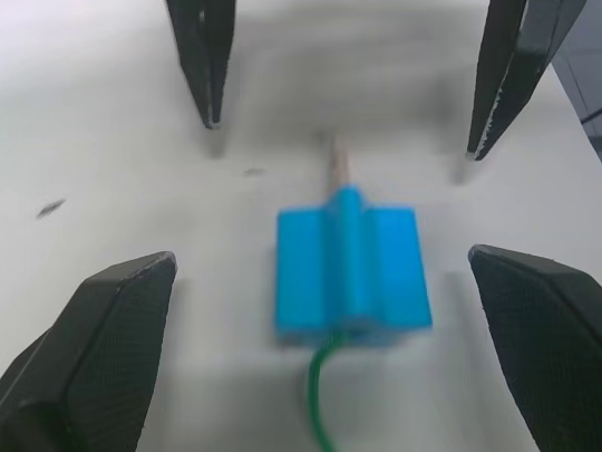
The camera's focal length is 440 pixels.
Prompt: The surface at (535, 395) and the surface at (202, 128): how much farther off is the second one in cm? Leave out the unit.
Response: 6.3

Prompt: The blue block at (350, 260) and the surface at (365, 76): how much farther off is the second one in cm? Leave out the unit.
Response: 6.0

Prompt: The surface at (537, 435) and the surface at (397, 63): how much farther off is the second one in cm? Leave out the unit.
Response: 7.4

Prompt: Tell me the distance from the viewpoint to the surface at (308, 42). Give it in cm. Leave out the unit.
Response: 15.5

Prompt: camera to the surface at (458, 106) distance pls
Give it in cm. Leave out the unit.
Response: 14.2

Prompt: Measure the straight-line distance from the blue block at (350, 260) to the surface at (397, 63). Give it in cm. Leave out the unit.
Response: 9.2

